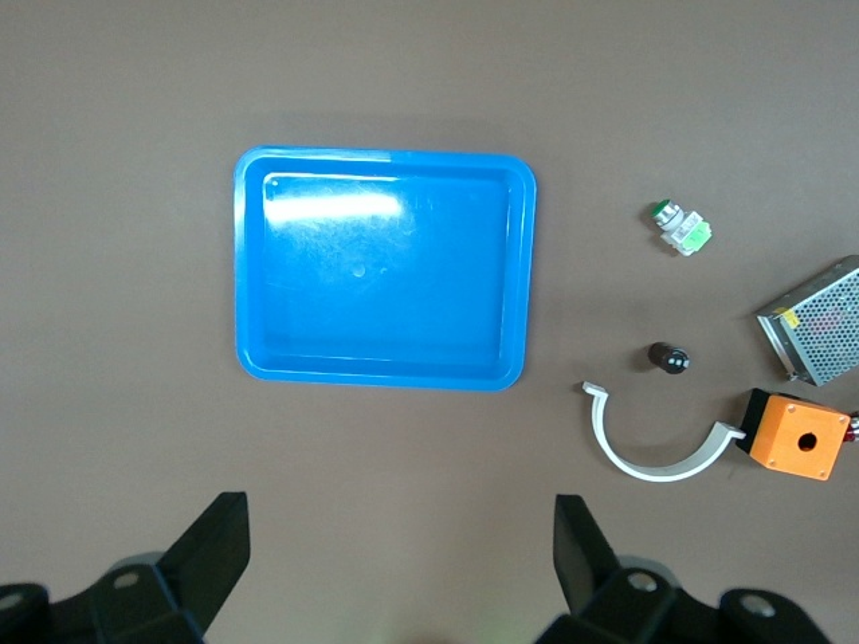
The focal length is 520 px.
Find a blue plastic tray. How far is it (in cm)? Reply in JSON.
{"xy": [383, 262], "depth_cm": 61.2}
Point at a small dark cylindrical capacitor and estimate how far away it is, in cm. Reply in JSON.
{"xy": [666, 356], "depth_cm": 58.6}
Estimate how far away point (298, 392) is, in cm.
64.1
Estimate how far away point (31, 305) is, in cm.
62.9
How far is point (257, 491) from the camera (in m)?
0.664
